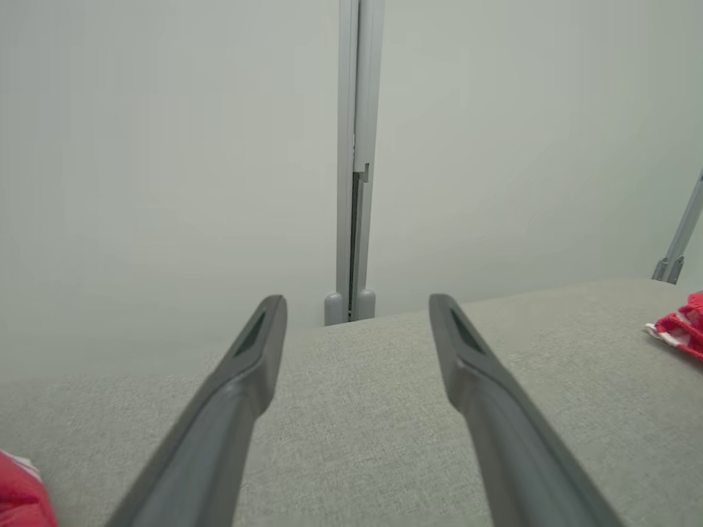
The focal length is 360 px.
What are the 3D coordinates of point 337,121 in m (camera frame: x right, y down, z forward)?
(-0.022, -0.234, 0.603)

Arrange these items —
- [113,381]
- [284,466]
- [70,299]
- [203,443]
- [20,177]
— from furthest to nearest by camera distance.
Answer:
[70,299] > [20,177] > [113,381] > [284,466] > [203,443]

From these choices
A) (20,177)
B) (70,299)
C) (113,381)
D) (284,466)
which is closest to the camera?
(284,466)

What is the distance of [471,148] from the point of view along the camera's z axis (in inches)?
27.24

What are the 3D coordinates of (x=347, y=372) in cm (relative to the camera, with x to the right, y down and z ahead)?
(-0.4, 10.2, 33.0)

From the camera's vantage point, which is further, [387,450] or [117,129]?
[117,129]

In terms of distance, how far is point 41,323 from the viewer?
575 millimetres

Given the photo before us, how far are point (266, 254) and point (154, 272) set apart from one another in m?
0.185

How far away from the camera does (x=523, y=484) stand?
0.177ft

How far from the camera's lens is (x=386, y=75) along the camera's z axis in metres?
0.599

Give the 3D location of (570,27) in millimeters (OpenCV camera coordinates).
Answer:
(406, -441, 650)

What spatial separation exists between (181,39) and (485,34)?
48.4cm

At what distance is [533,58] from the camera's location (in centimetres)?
65.5

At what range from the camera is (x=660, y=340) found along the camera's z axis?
383 millimetres

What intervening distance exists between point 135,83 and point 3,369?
51.7 cm

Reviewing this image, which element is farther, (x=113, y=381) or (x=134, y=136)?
(x=134, y=136)

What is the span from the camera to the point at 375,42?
57.4 centimetres

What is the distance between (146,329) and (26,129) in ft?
1.118

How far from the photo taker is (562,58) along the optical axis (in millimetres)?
670

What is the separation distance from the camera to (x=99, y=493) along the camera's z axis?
0.712 ft

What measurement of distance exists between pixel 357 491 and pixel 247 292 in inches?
19.59

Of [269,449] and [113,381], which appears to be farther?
[113,381]

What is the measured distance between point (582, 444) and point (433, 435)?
0.112m
